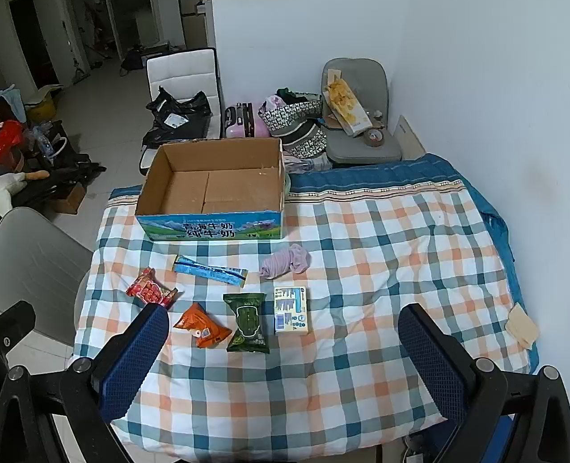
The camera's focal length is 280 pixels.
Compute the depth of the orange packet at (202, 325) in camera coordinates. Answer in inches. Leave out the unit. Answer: 19
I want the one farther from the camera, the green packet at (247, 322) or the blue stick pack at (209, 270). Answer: blue stick pack
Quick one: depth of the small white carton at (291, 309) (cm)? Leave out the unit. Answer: 51
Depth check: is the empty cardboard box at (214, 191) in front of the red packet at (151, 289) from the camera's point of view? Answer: no
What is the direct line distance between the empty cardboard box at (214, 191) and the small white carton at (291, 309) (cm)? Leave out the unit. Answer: 39
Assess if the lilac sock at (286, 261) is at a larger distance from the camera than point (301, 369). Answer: yes
